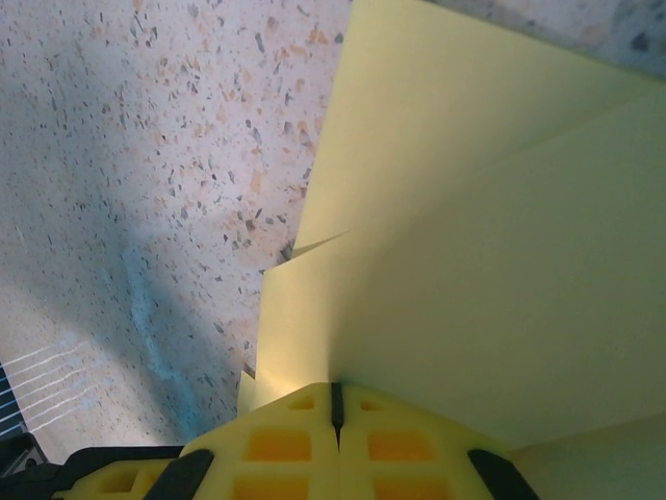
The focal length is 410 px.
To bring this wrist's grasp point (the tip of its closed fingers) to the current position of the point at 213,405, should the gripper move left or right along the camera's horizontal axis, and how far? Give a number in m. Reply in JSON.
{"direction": "left", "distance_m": 0.043}

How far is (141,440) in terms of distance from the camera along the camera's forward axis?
212 mm

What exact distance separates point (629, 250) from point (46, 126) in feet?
0.650

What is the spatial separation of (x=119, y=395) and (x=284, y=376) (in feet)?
0.506

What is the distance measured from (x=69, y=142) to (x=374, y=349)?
144 mm

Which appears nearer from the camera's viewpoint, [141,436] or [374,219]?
[374,219]

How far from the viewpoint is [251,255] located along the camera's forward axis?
100mm

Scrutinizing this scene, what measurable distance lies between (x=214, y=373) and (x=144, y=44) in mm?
97

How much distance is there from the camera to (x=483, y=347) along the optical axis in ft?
0.215

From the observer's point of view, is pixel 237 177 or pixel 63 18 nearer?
pixel 237 177

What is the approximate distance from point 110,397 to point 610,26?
10.26 inches

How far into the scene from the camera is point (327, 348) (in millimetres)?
90

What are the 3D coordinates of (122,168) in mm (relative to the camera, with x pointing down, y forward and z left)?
(-28, 131, 69)

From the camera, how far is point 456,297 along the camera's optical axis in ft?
0.217

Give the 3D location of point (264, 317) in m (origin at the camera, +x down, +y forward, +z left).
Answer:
(0.016, 0.103, 0.018)

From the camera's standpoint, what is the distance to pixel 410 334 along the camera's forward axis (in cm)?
7.4

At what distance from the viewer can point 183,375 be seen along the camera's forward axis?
149mm

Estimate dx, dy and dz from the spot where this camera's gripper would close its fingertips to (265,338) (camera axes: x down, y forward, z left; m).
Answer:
(-0.013, 0.012, 0.019)

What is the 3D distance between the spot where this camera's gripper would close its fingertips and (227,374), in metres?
0.049

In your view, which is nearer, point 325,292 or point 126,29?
point 325,292

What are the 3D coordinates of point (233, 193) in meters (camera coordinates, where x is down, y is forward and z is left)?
(-0.015, 0.097, 0.024)

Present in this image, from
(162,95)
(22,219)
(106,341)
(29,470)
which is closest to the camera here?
(162,95)

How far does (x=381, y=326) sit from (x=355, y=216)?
0.022 metres

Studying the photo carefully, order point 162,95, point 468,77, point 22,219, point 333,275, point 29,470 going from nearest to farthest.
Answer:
point 468,77
point 333,275
point 162,95
point 29,470
point 22,219

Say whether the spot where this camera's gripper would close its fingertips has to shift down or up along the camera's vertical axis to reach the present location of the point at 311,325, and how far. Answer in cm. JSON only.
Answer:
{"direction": "up", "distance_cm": 1.9}

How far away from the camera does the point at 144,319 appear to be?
0.158m

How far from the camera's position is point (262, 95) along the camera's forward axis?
3.20 inches
